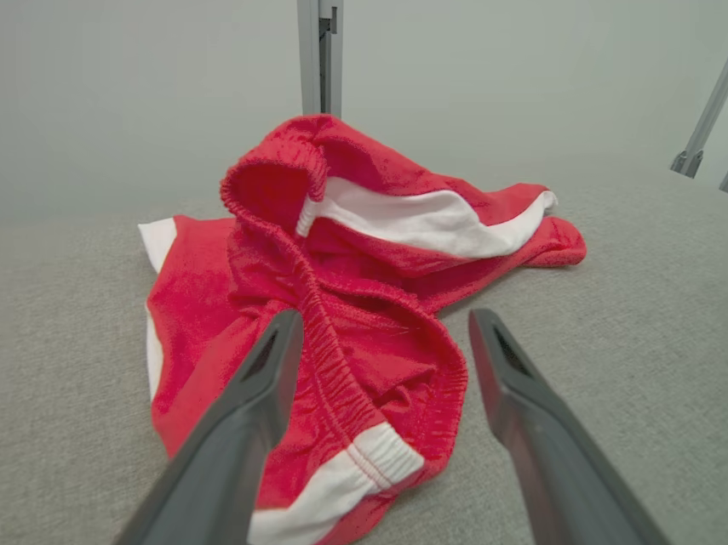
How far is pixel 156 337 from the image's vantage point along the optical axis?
20.2 cm

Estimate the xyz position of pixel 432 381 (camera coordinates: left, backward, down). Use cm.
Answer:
(-3.2, -19.8, 5.1)

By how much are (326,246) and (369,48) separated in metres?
0.54

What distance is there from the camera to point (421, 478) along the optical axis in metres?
0.15

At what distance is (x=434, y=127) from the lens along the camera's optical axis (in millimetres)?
755

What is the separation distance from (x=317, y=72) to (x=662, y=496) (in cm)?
63.5

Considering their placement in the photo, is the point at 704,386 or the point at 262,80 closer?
the point at 704,386

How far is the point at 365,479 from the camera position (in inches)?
5.49

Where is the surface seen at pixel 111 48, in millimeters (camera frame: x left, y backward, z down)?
(309, -516, -274)

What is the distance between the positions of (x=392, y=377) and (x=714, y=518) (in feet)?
0.49

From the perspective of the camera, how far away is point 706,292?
0.28 meters

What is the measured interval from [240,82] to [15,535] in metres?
0.57

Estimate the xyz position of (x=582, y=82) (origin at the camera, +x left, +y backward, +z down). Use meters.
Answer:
(-0.434, -0.799, -0.380)

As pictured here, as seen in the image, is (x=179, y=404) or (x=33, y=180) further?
(x=33, y=180)

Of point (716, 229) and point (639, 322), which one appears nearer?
point (639, 322)

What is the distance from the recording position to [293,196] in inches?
7.10

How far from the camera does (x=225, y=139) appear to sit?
2.065 ft

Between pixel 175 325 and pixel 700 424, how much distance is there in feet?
0.85

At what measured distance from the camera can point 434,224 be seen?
0.21 meters

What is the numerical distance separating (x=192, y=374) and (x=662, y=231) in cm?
38.2

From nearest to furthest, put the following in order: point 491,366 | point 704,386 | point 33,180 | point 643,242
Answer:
1. point 491,366
2. point 704,386
3. point 643,242
4. point 33,180

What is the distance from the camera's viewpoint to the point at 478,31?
0.68 metres

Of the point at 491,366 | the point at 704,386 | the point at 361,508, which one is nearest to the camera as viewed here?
the point at 491,366
